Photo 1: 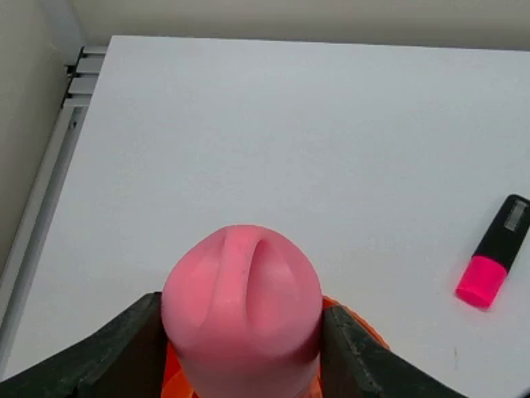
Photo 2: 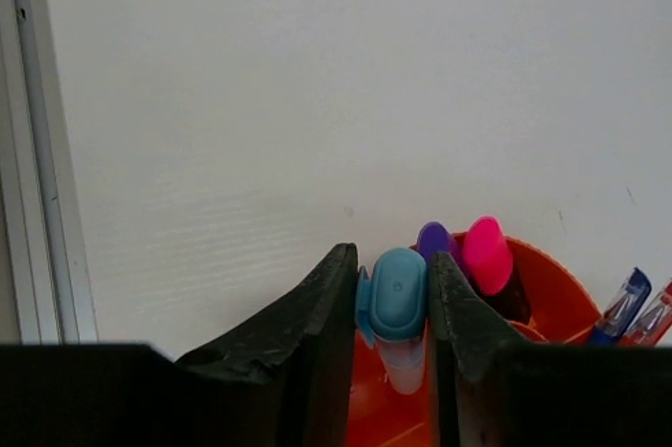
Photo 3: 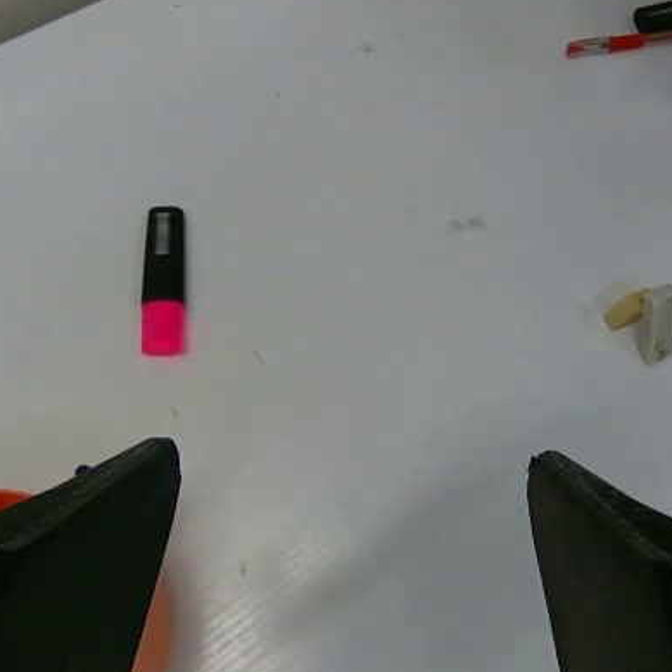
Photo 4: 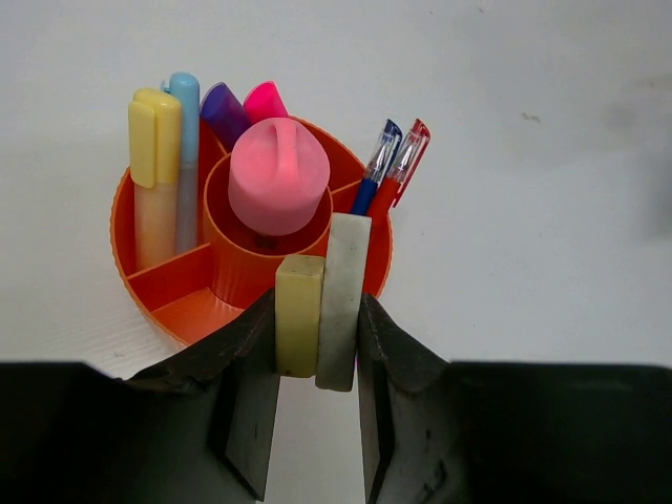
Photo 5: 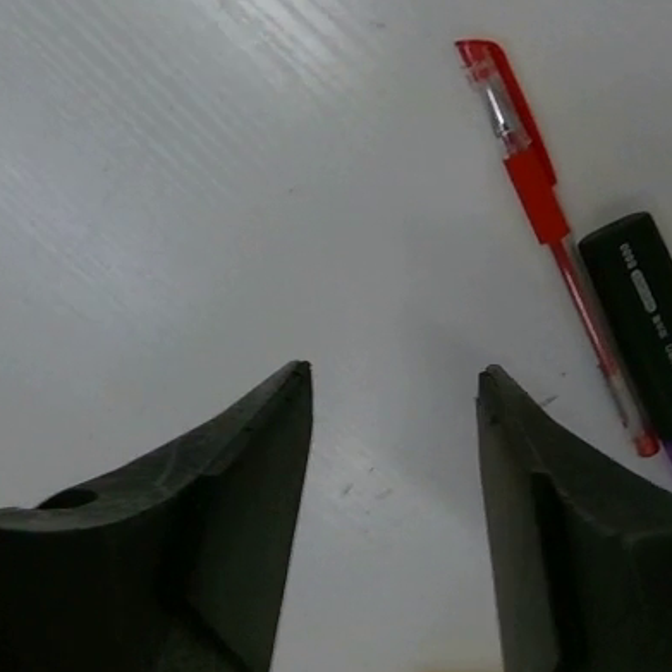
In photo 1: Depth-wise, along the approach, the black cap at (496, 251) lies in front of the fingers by 16.7 centimeters.
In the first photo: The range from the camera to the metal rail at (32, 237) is 43.6 centimeters.
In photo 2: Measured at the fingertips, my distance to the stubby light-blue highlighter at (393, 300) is 1.9 centimeters.
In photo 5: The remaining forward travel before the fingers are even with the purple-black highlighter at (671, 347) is 4.1 centimeters.
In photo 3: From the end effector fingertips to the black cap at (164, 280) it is 33.0 centimeters.
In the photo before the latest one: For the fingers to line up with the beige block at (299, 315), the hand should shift 0.5 centimeters left.
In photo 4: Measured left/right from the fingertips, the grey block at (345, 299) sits 0.9 centimeters right.
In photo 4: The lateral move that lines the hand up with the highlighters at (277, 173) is 1.7 centimeters left.
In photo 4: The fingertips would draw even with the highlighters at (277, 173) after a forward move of 4.5 centimeters.
